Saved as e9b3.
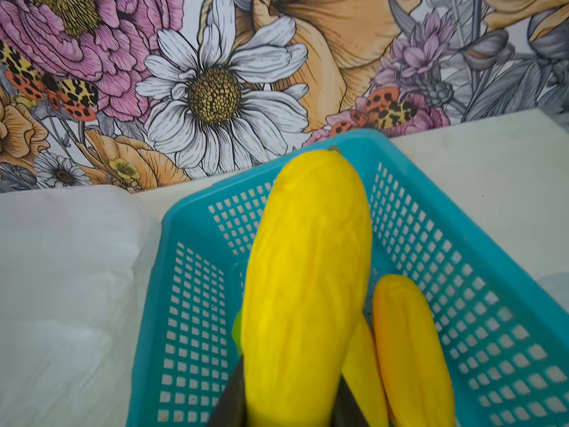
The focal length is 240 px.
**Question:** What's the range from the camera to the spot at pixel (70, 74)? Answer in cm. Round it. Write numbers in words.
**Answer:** Forty-two centimetres.

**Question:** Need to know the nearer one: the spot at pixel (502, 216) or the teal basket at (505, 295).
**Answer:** The teal basket at (505, 295).

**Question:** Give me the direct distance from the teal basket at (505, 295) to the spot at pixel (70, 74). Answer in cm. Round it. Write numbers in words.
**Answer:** Sixty-three centimetres.

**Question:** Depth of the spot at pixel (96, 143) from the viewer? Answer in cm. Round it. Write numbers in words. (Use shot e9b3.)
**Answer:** Fifty-one centimetres.

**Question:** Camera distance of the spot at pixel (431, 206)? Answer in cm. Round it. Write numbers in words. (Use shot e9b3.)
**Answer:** Nineteen centimetres.

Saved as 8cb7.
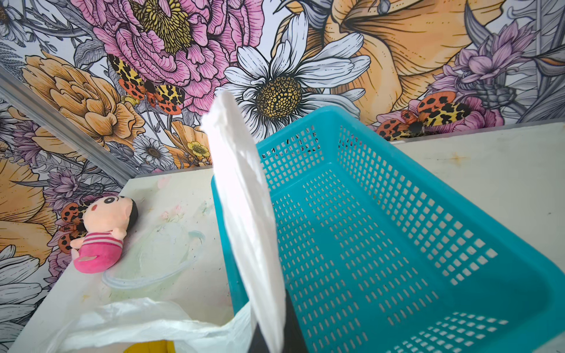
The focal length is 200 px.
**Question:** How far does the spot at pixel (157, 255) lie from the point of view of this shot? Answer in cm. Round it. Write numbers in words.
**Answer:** Forty-three centimetres.

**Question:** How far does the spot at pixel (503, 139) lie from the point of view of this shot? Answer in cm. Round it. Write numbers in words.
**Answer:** Thirty-three centimetres.

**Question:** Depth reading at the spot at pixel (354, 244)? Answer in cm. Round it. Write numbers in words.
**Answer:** Thirty-one centimetres.

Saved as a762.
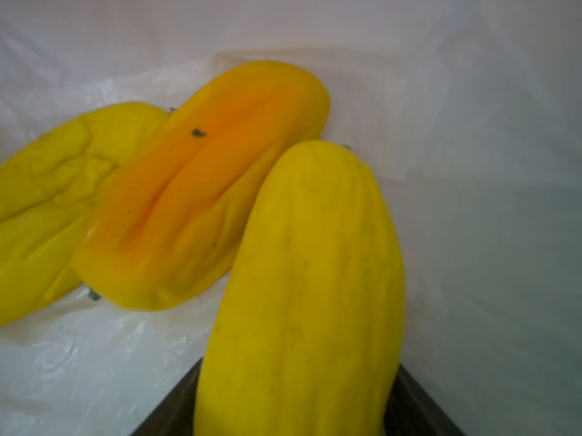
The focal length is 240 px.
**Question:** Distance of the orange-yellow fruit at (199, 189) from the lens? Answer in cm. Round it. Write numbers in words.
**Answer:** Ten centimetres.

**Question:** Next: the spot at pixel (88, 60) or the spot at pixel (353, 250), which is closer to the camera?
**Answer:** The spot at pixel (353, 250).

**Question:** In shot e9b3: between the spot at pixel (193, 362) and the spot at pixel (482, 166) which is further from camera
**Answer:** The spot at pixel (482, 166).

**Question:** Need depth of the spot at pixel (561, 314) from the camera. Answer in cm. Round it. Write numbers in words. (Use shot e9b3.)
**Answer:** Twelve centimetres.

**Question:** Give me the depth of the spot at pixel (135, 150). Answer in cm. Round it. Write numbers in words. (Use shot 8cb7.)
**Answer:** Sixty-three centimetres.

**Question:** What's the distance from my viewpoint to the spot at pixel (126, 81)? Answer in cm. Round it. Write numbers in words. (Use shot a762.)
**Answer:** Eighteen centimetres.

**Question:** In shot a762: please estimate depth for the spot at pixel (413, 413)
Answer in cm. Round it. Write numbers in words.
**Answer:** Six centimetres.

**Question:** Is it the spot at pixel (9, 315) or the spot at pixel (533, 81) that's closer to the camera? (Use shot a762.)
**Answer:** The spot at pixel (9, 315).

